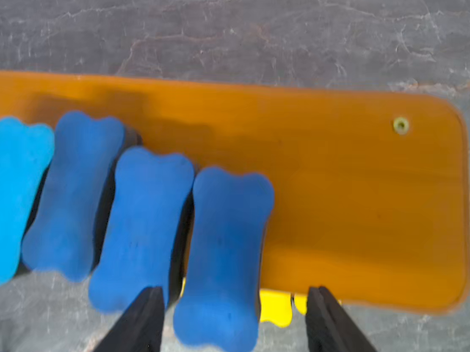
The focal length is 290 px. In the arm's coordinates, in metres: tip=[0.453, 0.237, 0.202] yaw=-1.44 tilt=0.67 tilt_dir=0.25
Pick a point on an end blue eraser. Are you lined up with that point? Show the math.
End blue eraser: pixel (224, 257)
Where the gripper would land if it went straight down: (238, 286)
Error right in the picture ≈ -0.006 m
Error up in the picture ≈ 0.011 m
Picture right, in the arm's axes = (cos(yaw), sin(yaw)) = (cos(-1.44), sin(-1.44)) = (0.130, -0.991)
Picture up, in the arm's axes = (-sin(yaw), cos(yaw)) = (0.991, 0.130)
Move = error right × picture right + error up × picture up = -0.006 × (0.130, -0.991) + 0.011 × (0.991, 0.130) = (0.010, 0.007) m
Goal = tip + move = (0.453, 0.237) + (0.010, 0.007) = (0.463, 0.244) m
Length of the move = √(0.010² + 0.007²) = 0.012 m
Lined up (within 0.02 m)? 0.012 < 0.02, so yes
